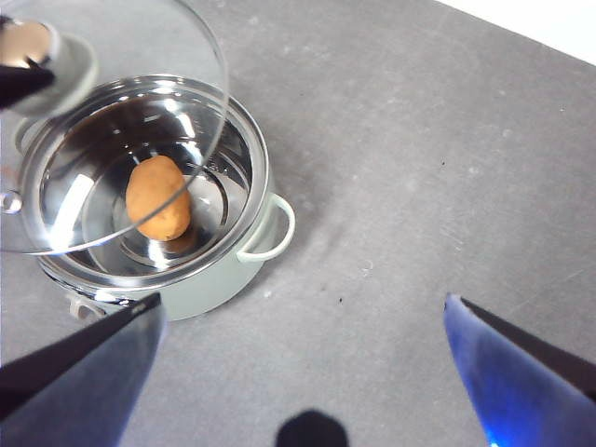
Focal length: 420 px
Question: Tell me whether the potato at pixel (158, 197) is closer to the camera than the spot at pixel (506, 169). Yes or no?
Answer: Yes

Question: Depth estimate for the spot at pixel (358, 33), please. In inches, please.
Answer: 26.2 in

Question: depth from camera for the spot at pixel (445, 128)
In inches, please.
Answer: 23.4 in

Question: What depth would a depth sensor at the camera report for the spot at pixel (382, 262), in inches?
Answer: 20.2 in

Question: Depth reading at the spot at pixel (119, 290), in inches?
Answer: 14.0 in

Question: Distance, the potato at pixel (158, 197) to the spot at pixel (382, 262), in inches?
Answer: 10.5 in

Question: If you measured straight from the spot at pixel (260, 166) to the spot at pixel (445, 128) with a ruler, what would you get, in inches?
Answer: 12.4 in

